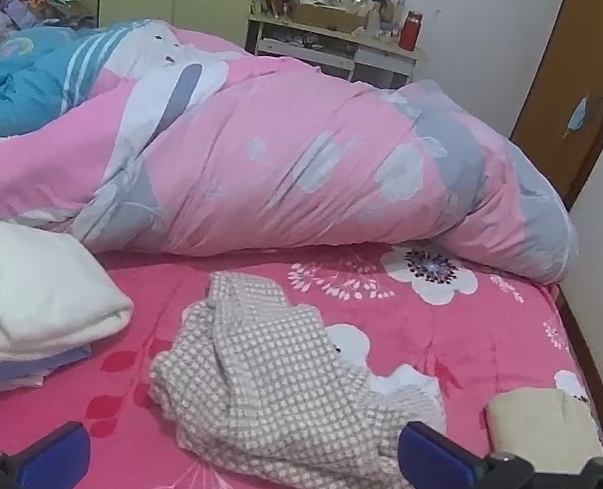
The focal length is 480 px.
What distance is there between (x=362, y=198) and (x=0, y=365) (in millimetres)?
650

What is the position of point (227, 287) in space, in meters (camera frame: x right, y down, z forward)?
(-0.118, 0.069, 0.762)

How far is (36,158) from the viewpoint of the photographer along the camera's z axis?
27.85 inches

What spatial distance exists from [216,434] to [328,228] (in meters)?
0.455

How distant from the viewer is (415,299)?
935mm

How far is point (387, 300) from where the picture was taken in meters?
0.911

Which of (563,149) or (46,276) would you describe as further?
(563,149)

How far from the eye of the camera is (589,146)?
1.833 meters

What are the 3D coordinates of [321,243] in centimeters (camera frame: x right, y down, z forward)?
(3.9, -0.2, 91.6)

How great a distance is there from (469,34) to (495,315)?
194.4cm

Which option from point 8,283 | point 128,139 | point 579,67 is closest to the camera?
point 8,283

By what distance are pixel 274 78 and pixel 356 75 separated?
4.646 feet

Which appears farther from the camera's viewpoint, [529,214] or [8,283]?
[529,214]

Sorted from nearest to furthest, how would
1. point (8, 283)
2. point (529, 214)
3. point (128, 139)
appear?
point (8, 283), point (128, 139), point (529, 214)

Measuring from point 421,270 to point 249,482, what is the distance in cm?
60.5

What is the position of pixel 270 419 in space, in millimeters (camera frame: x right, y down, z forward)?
(-36, 216, 564)

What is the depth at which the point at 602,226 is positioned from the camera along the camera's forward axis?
5.734 feet

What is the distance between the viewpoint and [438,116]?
95.6cm

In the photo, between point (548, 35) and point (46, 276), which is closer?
point (46, 276)

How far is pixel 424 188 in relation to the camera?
88.0 cm

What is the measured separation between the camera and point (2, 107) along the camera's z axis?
742 mm

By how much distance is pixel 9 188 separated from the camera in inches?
27.24

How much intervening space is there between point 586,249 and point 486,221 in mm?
1200
